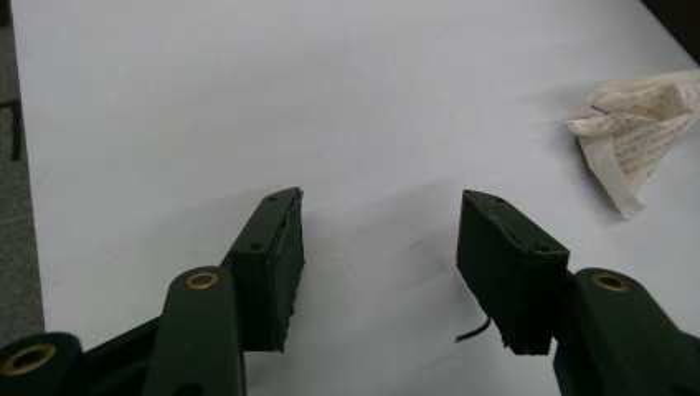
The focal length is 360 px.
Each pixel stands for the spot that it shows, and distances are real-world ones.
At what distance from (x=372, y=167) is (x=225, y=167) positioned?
0.048 meters

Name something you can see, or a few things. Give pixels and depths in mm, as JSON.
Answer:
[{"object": "wrapper", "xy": [634, 137], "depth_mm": 112}]

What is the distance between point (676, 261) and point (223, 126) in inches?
6.34

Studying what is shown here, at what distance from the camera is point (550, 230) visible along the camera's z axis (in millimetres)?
119

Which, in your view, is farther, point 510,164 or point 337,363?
point 510,164

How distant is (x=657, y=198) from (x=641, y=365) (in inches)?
4.34

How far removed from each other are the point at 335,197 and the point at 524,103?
0.082 m

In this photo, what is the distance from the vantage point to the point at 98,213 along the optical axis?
0.112 meters

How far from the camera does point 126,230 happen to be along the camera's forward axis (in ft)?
0.331

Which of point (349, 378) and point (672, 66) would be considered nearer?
point (349, 378)

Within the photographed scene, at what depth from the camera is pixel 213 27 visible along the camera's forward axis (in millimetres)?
138

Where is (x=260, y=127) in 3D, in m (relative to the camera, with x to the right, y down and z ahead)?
(-0.029, -0.022, 0.114)

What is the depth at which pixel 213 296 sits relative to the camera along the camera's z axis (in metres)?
0.061

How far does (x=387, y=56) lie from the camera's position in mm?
139

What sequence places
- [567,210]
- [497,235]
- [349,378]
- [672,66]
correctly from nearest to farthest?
1. [497,235]
2. [349,378]
3. [567,210]
4. [672,66]

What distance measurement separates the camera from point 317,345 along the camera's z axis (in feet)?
0.342

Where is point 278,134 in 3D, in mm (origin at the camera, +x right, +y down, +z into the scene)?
(-23, -20, 112)

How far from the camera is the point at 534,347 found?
0.071 m
